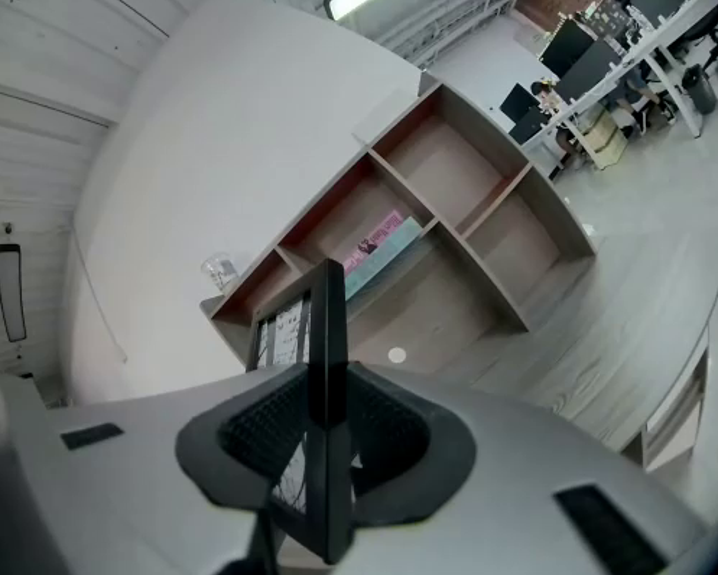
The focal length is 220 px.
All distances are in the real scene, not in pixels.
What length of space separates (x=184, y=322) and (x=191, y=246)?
32.1 cm

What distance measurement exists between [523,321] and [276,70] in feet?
3.49

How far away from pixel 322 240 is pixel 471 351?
0.52 m

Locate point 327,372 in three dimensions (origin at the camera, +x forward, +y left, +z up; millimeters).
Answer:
(108, 15, -43)

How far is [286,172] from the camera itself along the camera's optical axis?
571 mm

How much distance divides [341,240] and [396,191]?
0.646ft

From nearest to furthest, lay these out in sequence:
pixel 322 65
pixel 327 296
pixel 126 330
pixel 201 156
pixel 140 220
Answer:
pixel 327 296
pixel 322 65
pixel 201 156
pixel 140 220
pixel 126 330

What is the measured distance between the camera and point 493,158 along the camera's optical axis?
1.562 ft

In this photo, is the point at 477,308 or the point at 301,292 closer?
the point at 301,292

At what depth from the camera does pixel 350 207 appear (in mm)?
570

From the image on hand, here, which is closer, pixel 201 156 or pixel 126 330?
pixel 201 156

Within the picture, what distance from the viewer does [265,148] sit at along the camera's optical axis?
0.56 m

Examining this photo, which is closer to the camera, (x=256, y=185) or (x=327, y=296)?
(x=327, y=296)

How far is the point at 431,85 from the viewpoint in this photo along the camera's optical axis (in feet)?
1.30

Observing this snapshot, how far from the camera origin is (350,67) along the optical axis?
1.594 feet

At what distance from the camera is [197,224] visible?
25.00 inches

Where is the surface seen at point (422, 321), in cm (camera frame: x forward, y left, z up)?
(60.8, -17.6, -9.5)

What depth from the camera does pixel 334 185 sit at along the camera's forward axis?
452 millimetres

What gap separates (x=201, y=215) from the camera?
62.8 centimetres

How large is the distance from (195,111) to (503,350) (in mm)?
1320

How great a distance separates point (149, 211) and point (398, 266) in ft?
3.46

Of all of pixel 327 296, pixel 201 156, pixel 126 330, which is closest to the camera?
pixel 327 296

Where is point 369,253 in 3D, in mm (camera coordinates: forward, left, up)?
(428, -21, 67)
